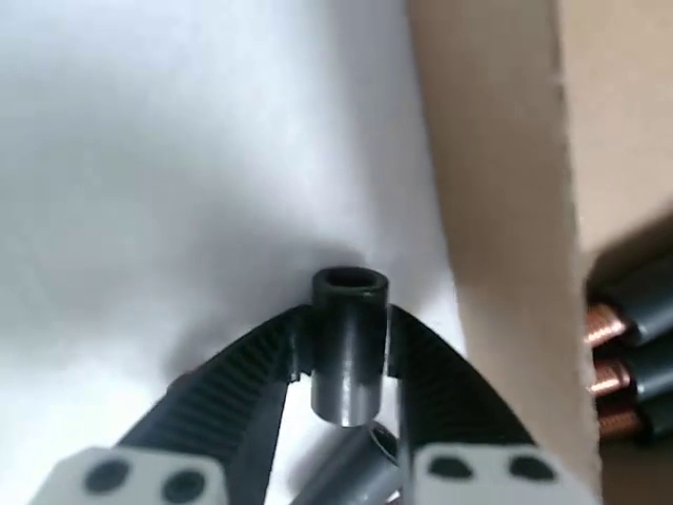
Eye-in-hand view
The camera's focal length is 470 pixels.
Input: In this picture, how far from the camera is the cardboard box at column 494, row 210 (cm)? Return JSON.
Output: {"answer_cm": 10.7}
Input: Depth-wise, the surface at column 354, row 439 or the surface at column 32, row 327: which comes first? Return JSON.
Output: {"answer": "surface at column 32, row 327"}
Input: Need the farther of the surface at column 650, row 327 and the surface at column 73, row 298 from the camera. Return JSON.
Output: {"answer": "surface at column 650, row 327"}
Input: camera to the surface at column 42, row 158 distance pls
Give it in cm. Return JSON.
Output: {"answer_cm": 10.3}
Input: Find the depth of the surface at column 325, row 108. Give it in cm. Return JSON.
Output: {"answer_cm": 11.4}
Input: Checking: how far is the surface at column 146, row 248 from my camera right now (cm)? Return JSON.
Output: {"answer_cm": 11.4}
